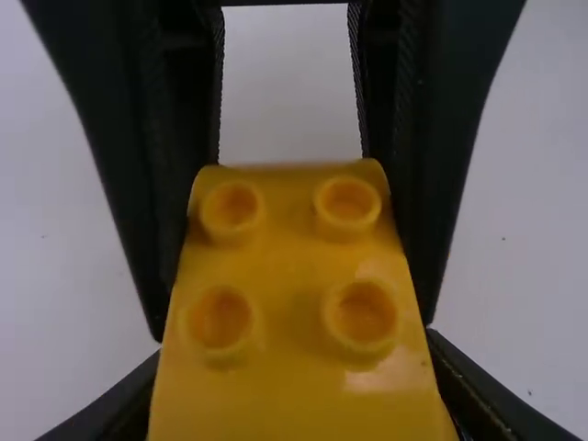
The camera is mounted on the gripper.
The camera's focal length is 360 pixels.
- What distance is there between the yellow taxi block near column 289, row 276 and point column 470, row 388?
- The distance of the yellow taxi block near column 289, row 276 from point column 470, row 388 is about 3.9 centimeters.
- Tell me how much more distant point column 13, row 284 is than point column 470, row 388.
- Point column 13, row 284 is farther from the camera than point column 470, row 388 by 5.5 centimeters.
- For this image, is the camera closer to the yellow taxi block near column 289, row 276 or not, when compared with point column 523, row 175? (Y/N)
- Y
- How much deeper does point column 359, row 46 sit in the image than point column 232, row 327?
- Point column 359, row 46 is more remote from the camera than point column 232, row 327 by 3.5 centimeters.
